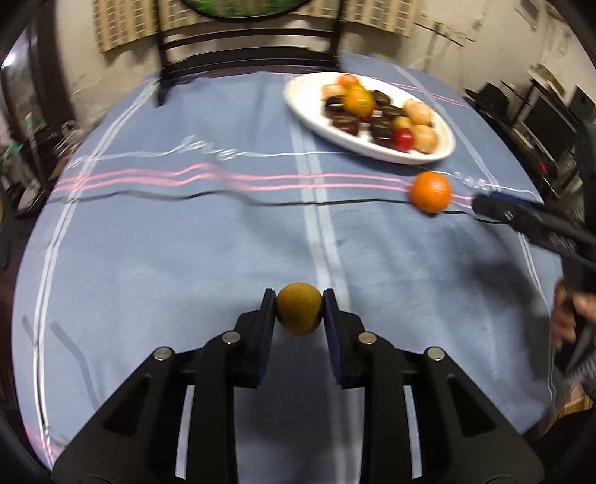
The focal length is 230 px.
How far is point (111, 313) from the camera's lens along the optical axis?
0.14m

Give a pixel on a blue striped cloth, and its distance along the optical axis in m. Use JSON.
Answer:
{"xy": [186, 242], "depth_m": 0.176}

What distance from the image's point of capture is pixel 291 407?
12.2 cm

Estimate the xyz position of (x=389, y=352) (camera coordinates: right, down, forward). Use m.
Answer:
(0.032, 0.041, 0.068)

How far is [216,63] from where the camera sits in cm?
33.4

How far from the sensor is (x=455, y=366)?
54 mm

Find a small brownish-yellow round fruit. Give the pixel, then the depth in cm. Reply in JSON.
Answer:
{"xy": [299, 314], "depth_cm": 10.9}

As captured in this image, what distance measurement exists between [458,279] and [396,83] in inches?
17.41

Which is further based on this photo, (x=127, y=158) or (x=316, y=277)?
(x=127, y=158)

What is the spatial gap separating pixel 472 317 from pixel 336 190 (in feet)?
0.61

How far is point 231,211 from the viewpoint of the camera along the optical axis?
0.19 meters

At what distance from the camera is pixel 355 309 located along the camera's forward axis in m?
0.16

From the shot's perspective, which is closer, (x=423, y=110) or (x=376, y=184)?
(x=376, y=184)

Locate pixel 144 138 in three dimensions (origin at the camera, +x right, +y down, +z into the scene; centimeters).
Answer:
(-21.3, -13.6, 24.4)

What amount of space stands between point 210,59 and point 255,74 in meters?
0.10

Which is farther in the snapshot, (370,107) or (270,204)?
(370,107)

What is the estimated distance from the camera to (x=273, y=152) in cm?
24.4

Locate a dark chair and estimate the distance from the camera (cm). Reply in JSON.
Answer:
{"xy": [246, 48], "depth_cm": 32.2}

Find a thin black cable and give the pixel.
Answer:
(279,204)

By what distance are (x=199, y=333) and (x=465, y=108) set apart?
0.68m

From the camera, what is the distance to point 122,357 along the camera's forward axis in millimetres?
119
